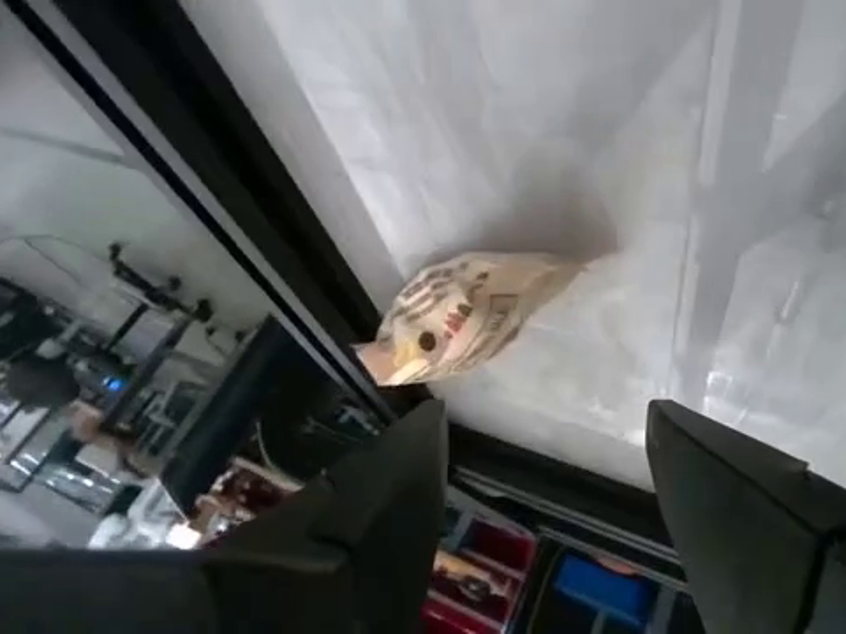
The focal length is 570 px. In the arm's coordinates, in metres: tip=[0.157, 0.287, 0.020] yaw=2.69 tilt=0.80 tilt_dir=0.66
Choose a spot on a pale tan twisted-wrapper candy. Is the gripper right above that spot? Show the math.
Pale tan twisted-wrapper candy: pixel (460, 317)
Spot straight below the gripper: (612, 305)
Error right in the picture ≈ -0.025 m
Error up in the picture ≈ 0.010 m, after correcting for the viewing angle (in raw pixels, the point is below the landing spot)
Picture right, in the arm's axes = (cos(yaw), sin(yaw)) = (cos(2.69), sin(2.69)) = (-0.900, 0.436)
Picture up, in the arm's axes = (-sin(yaw), cos(yaw)) = (-0.436, -0.900)
Move = error right * picture right + error up * picture up = -0.025 * (-0.900, 0.436) + 0.010 * (-0.436, -0.900) = (0.018, -0.020) m
New position = tip + move = (0.157, 0.287) + (0.018, -0.020) = (0.175, 0.267) m
Distance to move = sqrt(0.018^2 + (-0.020)^2) = 0.027 m
Lined up (within 0.02 m)? 0.027 >= 0.02, so no
